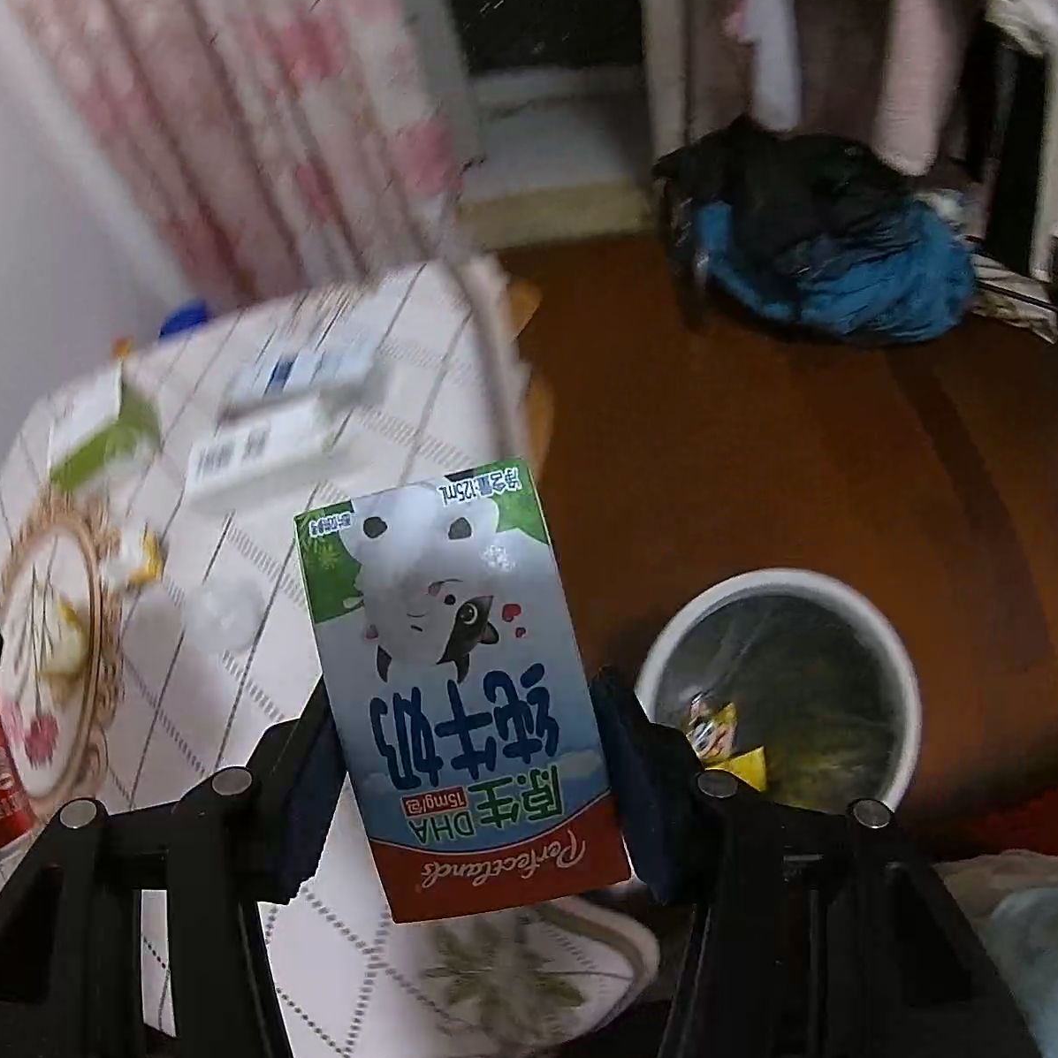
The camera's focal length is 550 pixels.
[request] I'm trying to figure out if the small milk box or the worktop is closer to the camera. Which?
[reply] the small milk box
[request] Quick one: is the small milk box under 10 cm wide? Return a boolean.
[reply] true
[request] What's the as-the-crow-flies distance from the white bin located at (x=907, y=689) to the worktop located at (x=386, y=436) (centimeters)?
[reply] 44.4 cm
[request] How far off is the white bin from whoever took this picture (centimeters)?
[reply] 32.3 cm
